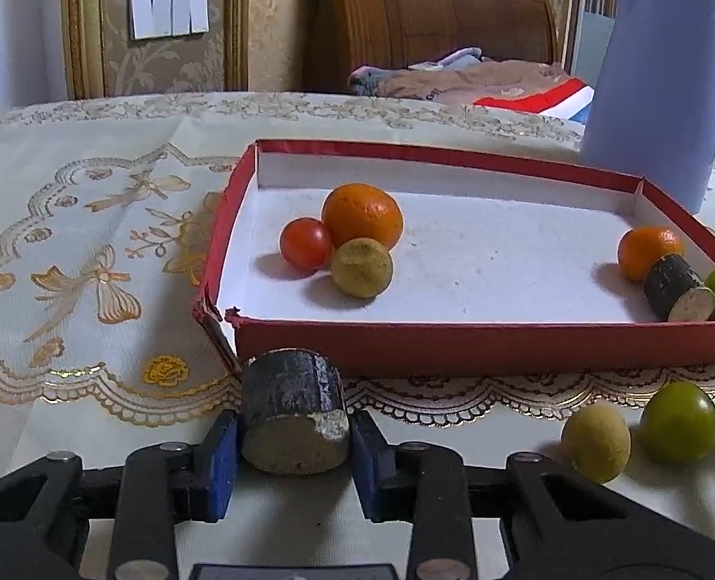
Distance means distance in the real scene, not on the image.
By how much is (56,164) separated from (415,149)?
0.293 m

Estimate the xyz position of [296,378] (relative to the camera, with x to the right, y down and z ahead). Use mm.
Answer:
(-17, 25, 146)

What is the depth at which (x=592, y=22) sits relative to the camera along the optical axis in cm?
305.2

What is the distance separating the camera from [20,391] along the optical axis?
169 millimetres

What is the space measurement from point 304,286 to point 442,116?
418mm

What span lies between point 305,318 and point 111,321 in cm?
8.8

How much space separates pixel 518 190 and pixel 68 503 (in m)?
0.359

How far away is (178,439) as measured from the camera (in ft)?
0.546

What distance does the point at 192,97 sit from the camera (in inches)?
22.67

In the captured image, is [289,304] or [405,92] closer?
[289,304]

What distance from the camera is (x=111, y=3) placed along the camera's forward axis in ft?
2.381

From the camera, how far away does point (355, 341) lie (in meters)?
0.183

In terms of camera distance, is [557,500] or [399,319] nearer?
[557,500]

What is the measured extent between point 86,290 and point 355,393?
0.448 ft

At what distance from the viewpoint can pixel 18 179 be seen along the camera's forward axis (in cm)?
33.8

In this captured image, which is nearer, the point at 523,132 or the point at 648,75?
the point at 648,75

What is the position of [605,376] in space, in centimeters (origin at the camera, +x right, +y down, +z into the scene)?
(11.8, 3.9, 22.0)

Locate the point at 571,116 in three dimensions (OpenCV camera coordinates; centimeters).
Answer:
(70.2, -55.5, 149.6)

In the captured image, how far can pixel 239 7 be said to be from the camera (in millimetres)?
947

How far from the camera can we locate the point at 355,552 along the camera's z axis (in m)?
0.139

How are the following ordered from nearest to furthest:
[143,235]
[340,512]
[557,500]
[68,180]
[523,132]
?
[557,500]
[340,512]
[143,235]
[68,180]
[523,132]

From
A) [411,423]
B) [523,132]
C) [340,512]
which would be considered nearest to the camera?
[340,512]

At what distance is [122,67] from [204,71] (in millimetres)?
195
